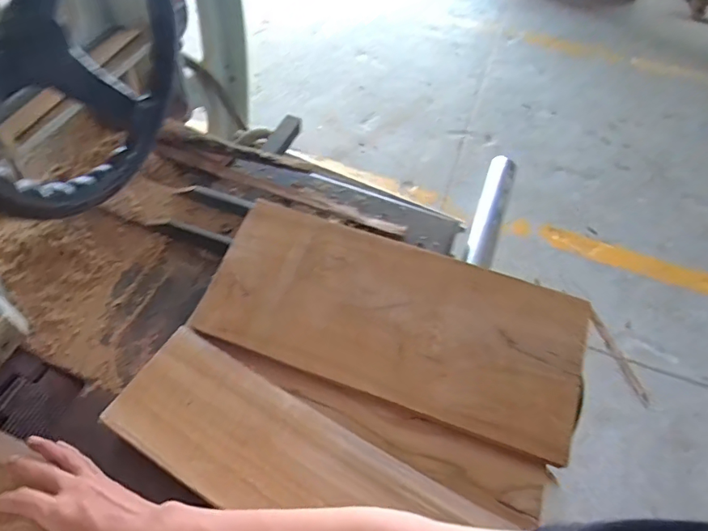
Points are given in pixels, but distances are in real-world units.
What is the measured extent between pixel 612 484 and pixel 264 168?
1392 mm

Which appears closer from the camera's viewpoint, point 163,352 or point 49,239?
point 163,352

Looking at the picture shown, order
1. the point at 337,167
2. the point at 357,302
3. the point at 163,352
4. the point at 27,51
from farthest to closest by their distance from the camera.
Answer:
the point at 337,167, the point at 357,302, the point at 163,352, the point at 27,51

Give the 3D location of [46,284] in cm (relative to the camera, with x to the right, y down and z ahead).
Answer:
(-44.2, 2.7, 66.3)

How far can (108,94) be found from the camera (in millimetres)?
333

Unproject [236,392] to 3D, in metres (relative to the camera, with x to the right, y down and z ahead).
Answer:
(-0.139, 0.150, 0.559)

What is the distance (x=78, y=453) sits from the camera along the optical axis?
0.49m

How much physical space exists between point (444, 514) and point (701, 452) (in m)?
1.51

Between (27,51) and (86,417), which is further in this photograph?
(86,417)

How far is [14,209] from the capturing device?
0.873ft

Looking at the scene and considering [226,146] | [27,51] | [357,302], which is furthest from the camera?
[226,146]

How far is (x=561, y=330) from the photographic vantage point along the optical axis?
0.63m

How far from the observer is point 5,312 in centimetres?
53.3

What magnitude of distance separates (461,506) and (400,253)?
316 millimetres

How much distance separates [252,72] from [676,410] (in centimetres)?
242.0

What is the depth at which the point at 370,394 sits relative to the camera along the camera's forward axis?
0.59m

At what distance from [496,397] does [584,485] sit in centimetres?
114.1

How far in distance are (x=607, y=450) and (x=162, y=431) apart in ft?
4.88

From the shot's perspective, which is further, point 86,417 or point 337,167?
point 337,167

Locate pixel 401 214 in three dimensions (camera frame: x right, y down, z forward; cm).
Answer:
(7.9, -8.6, 81.9)

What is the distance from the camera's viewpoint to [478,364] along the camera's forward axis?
0.61m

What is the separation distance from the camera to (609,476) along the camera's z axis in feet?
4.94

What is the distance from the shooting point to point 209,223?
74.7 cm
